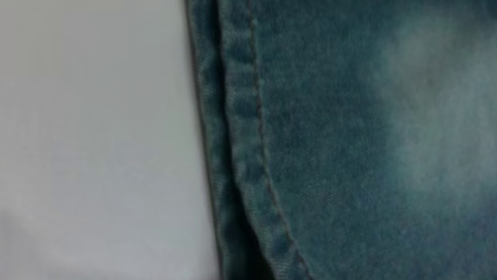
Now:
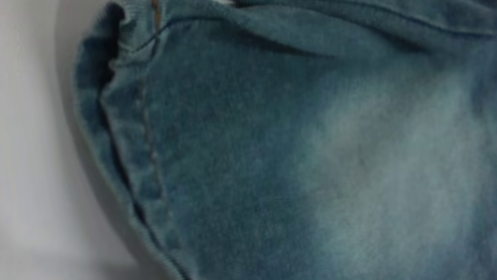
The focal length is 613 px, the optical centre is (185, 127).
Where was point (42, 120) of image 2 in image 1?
out of view
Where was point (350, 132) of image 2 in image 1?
[418, 55]
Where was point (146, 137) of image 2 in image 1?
[248, 3]
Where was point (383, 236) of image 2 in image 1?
[440, 160]
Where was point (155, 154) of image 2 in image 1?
[255, 21]
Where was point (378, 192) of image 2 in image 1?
[438, 118]
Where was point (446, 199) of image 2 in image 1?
[493, 143]
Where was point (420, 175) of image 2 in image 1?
[474, 113]
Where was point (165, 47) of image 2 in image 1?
out of view
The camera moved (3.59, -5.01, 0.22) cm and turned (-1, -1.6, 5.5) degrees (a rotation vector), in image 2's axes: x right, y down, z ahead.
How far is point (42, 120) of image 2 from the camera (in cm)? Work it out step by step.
Same point in image 1: out of view, so can't triangulate
Depth ≈ 18.4 cm
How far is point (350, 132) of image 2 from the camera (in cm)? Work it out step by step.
Same point in image 1: (418, 55)
Lens distortion: small
Corrected for the turn = (418, 55) rotated by (1, 1.6, -5.5) degrees = (430, 20)
Shift in y = 20 - 132 = -112 px
Pixels from centre = 20 - 127 = -107 px
Depth = (focal length · move down - pixels from centre · move ahead) / shift = (613 · (-5.01) - (-107) · 0.22) / (-112) = (-3071.13 - (-23.54)) / (-112) = -3047.59 / (-112) = 27.2 cm
